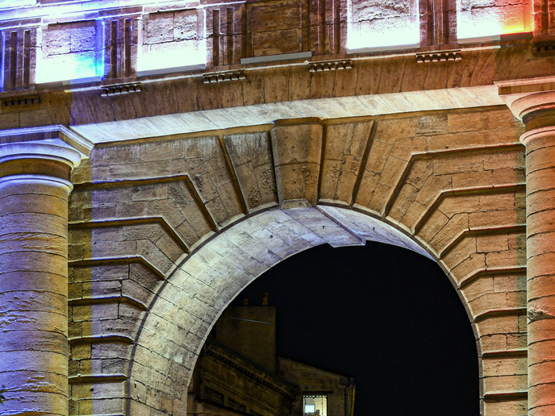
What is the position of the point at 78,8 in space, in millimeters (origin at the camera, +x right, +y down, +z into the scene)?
(-3297, -3309, 26488)

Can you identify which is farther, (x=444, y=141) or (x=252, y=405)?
(x=252, y=405)

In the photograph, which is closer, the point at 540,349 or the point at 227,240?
the point at 540,349

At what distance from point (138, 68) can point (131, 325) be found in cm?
426

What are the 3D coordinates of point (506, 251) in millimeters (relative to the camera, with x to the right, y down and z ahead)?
(3520, 678, 24694)

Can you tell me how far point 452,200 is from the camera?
83.0 feet

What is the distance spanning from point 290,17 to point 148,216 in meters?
4.16

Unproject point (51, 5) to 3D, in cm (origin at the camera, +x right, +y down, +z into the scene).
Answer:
(-376, -337, 2651)

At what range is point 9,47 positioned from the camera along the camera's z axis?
2688 cm

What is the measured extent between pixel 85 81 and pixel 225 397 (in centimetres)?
3971

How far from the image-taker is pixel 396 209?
2567 centimetres

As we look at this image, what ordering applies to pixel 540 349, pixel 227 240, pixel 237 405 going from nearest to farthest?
pixel 540 349 < pixel 227 240 < pixel 237 405

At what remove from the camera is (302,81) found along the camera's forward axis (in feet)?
83.0

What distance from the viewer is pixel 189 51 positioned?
2603 centimetres

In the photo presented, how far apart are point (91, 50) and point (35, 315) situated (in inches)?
179

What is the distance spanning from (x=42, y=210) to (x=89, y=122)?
64.5 inches

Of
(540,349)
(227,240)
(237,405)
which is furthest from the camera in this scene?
(237,405)

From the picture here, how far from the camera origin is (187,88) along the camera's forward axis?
2580cm

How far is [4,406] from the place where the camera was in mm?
25324

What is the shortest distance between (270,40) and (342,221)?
347 cm

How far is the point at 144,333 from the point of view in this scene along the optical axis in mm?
26774

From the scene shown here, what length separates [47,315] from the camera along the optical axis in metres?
25.6
